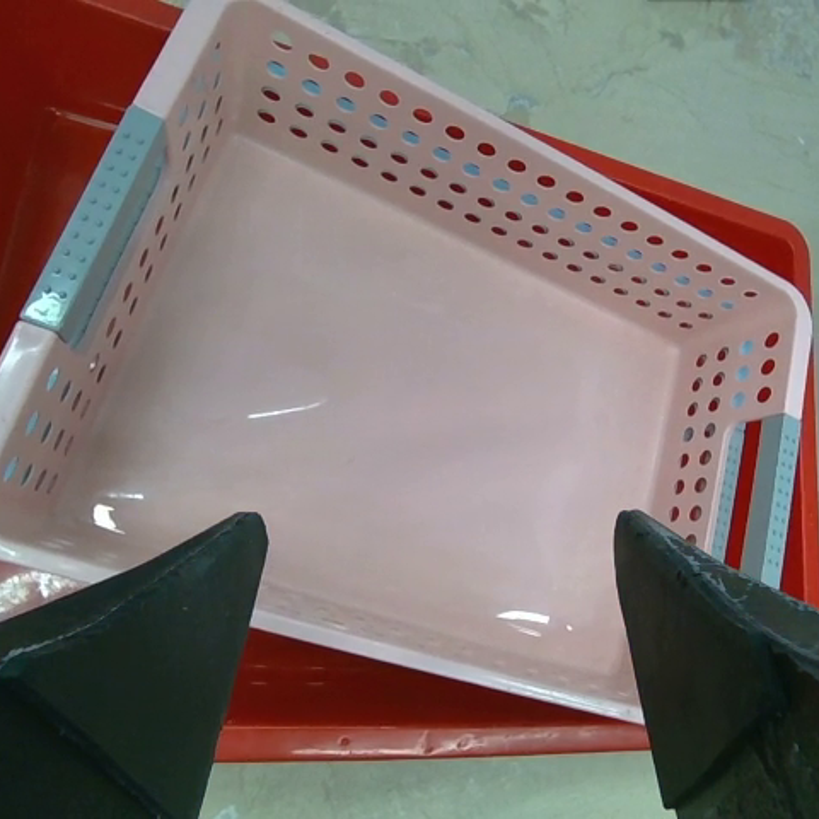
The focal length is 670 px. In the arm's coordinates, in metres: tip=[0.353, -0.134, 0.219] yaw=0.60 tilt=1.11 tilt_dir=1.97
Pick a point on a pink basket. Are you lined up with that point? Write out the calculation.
Pink basket: pixel (338, 307)
Spot straight below the gripper: (317, 552)
Gap right in the image ≈ 0.002 m
Gap up in the image ≈ 0.113 m
Image right, in the arm's axes = (cos(yaw), sin(yaw)) = (cos(0.60), sin(0.60)) = (0.825, 0.565)
Image up, in the arm's axes = (-sin(yaw), cos(yaw)) = (-0.565, 0.825)
Move = gap right · image right + gap up · image up = 0.002 · (0.825, 0.565) + 0.113 · (-0.565, 0.825) = (-0.062, 0.094) m
Goal = tip + move = (0.353, -0.134) + (-0.062, 0.094) = (0.291, -0.040) m
Length of the move = √((-0.062)² + 0.094²) = 0.113 m
Lined up (within 0.02 m)? 0.113 ≥ 0.02, so no
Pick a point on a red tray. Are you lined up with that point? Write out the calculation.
Red tray: pixel (28, 84)
Spot straight below the gripper: (317, 552)
Gap right in the image ≈ -0.134 m
Gap up in the image ≈ 0.190 m
Image right, in the arm's axes = (cos(yaw), sin(yaw)) = (cos(0.60), sin(0.60)) = (0.825, 0.565)
Image up, in the arm's axes = (-sin(yaw), cos(yaw)) = (-0.565, 0.825)
Move = gap right · image right + gap up · image up = -0.134 · (0.825, 0.565) + 0.190 · (-0.565, 0.825) = (-0.218, 0.081) m
Goal = tip + move = (0.353, -0.134) + (-0.218, 0.081) = (0.135, -0.053) m
Length of the move = √((-0.218)² + 0.081²) = 0.233 m
Lined up (within 0.02 m)? 0.233 ≥ 0.02, so no
